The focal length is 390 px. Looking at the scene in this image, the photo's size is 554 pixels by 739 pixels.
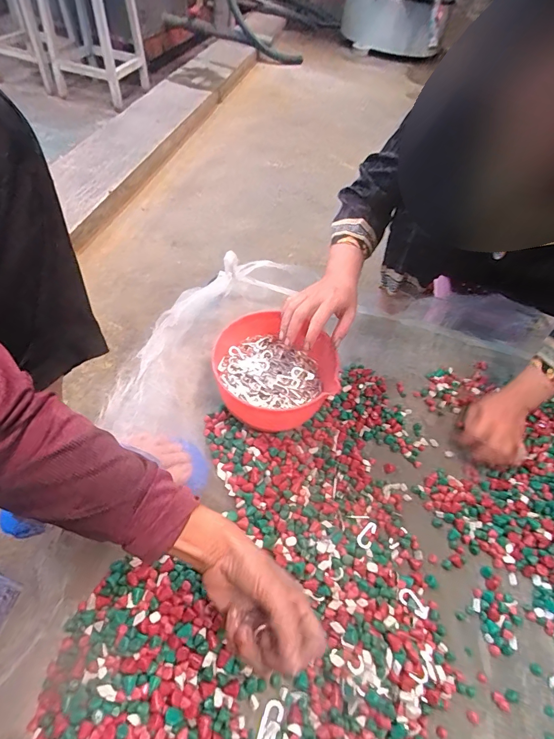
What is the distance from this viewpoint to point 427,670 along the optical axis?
436 millimetres

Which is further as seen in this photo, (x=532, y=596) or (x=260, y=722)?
(x=532, y=596)

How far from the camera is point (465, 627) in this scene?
0.477 meters

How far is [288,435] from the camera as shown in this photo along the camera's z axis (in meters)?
0.598

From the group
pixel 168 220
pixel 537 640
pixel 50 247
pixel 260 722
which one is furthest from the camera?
pixel 168 220

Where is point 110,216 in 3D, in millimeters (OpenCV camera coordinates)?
(-442, -407, 1027)

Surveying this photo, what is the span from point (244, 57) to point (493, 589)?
2.324 metres

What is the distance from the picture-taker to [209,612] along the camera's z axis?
0.432m

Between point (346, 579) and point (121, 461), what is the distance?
1.020 feet

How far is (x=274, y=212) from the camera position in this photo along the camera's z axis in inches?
49.52

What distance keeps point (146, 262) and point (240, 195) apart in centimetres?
46.9

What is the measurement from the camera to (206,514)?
1.152ft

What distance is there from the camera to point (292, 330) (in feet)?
1.811

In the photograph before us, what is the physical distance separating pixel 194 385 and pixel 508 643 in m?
0.541

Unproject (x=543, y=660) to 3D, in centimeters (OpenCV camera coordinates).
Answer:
(31.3, 34.1, 45.3)

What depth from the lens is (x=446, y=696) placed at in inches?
16.89

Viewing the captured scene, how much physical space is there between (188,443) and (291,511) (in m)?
0.169

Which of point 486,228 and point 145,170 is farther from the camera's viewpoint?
point 145,170

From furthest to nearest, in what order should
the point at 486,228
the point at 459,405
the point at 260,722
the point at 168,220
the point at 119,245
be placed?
the point at 168,220
the point at 119,245
the point at 486,228
the point at 459,405
the point at 260,722

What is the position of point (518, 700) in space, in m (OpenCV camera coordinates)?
(0.269, 0.368, 0.431)

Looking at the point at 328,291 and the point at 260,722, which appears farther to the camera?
the point at 328,291

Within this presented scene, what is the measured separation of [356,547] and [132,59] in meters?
2.225

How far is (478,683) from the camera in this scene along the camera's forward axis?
0.439 m
